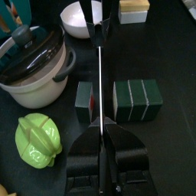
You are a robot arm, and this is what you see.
Depth-wise, which is further back, the black lid @ x=34, y=65 or the white bowl @ x=76, y=19? Use a full sentence. Measured from the camera, the farther of the black lid @ x=34, y=65 and the white bowl @ x=76, y=19 is the white bowl.
Estimate the camera's range to the spot at pixel x=57, y=112. Use a full sentence. The camera is separated from the spot at pixel x=57, y=112 by 8.9 inches.
How far away from the viewer does the spot at pixel x=170, y=65 sit? Use a full sentence. The spot at pixel x=170, y=65 sits 10.5 inches from the camera.
